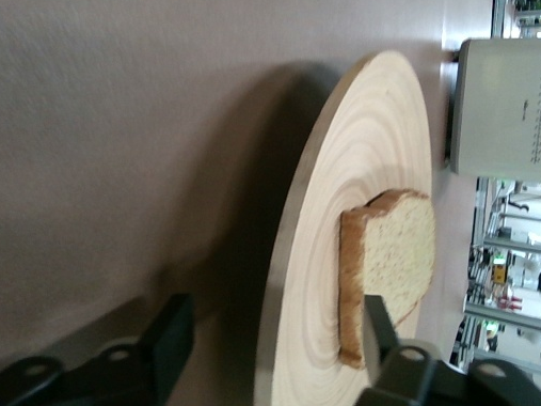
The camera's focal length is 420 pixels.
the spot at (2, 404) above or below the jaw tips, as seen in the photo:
Below
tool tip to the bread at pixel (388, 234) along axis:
147mm
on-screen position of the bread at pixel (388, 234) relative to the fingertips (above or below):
Above
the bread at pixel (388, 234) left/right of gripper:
Right
